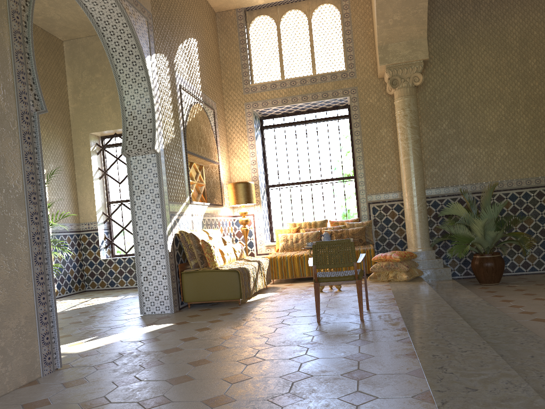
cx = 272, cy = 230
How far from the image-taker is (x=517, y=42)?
12.4 meters

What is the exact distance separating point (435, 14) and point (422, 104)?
7.92 ft

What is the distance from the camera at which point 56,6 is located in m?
12.8

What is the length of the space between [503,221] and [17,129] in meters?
10.5

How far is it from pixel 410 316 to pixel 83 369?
14.6ft

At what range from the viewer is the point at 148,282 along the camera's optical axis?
361 inches

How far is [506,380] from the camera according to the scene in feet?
13.1

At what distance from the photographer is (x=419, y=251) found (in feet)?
39.6

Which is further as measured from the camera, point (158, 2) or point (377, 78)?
point (377, 78)

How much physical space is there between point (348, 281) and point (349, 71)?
26.6 feet

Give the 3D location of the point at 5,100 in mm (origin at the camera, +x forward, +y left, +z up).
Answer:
(5226, 2966, 1446)

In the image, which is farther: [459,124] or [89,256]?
[89,256]

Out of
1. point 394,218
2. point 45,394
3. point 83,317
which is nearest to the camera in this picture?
point 45,394

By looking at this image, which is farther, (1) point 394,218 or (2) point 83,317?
(1) point 394,218

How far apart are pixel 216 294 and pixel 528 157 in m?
9.03

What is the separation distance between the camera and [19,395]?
189 inches

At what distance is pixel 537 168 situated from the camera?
12382 millimetres

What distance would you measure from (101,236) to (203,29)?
23.2 ft

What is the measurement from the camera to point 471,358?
15.4 feet

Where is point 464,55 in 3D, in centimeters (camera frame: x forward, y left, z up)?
(1267, -516, 472)

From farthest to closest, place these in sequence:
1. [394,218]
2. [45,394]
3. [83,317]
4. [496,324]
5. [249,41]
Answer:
[249,41], [394,218], [83,317], [496,324], [45,394]

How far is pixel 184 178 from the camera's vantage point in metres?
10.3

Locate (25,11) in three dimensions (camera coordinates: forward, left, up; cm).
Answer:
(569, 298, 265)
